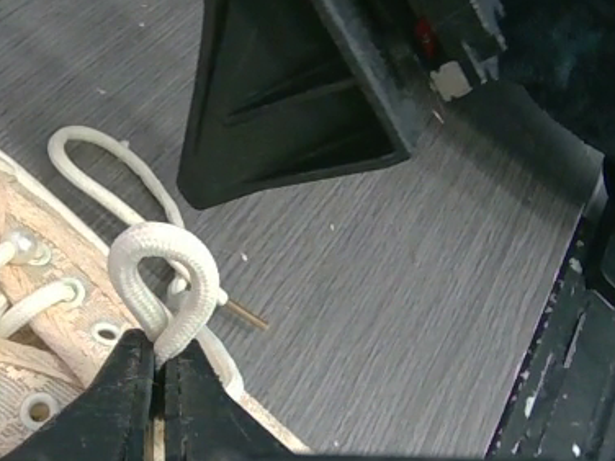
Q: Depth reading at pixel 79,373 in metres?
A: roughly 0.157 m
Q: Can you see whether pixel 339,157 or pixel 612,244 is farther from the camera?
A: pixel 612,244
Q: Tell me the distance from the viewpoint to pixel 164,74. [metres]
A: roughly 0.297 m
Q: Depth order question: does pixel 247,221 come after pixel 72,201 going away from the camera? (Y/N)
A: Y
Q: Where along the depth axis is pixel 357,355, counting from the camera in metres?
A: roughly 0.288 m
